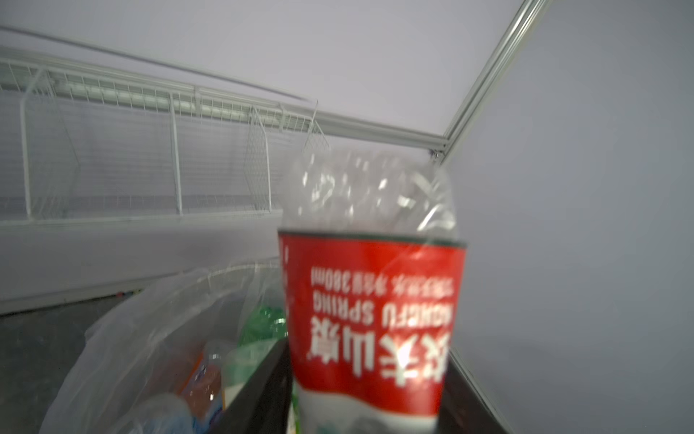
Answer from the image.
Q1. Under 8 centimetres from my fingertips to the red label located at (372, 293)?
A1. yes

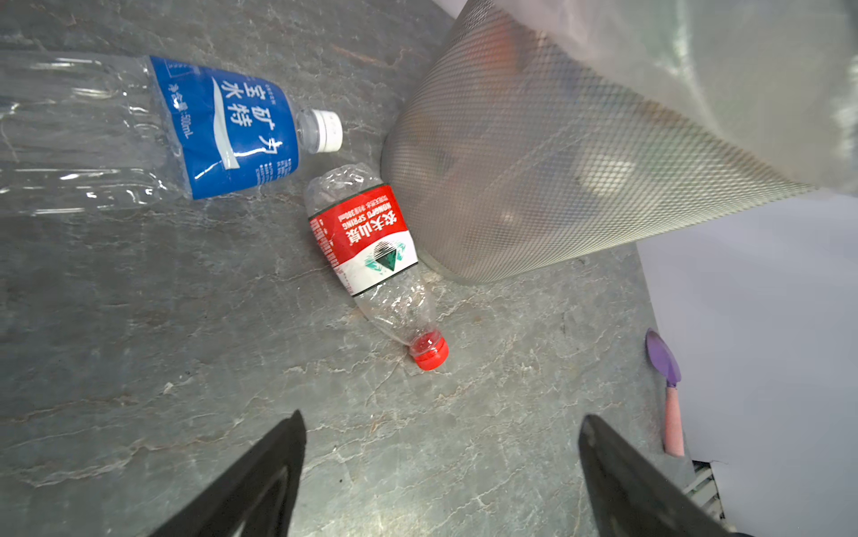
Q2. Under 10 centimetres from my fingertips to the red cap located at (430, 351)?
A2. no

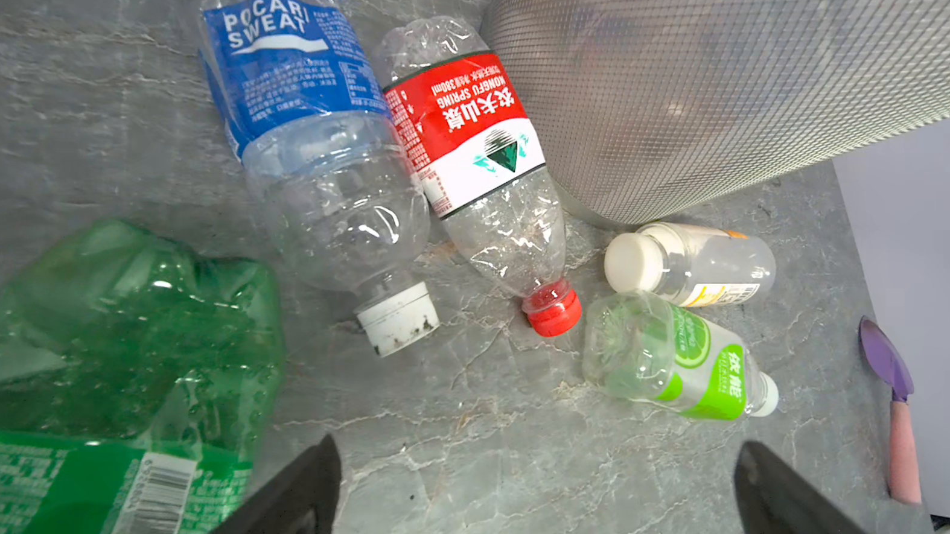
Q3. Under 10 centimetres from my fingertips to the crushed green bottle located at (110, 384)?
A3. no

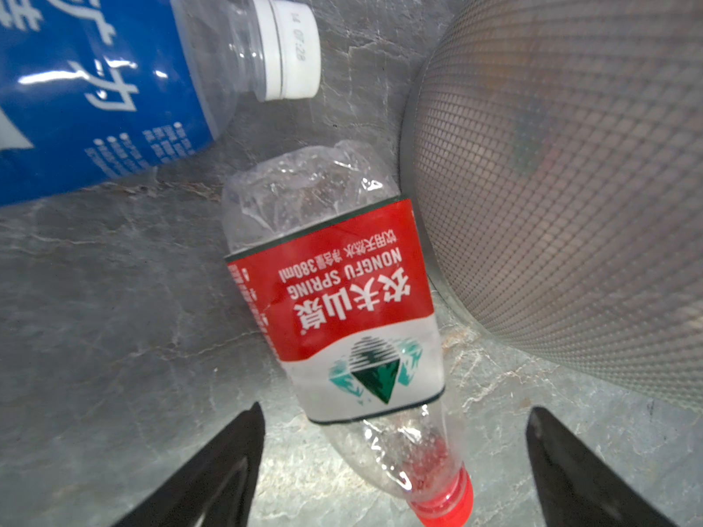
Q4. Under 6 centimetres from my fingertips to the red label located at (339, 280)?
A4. yes

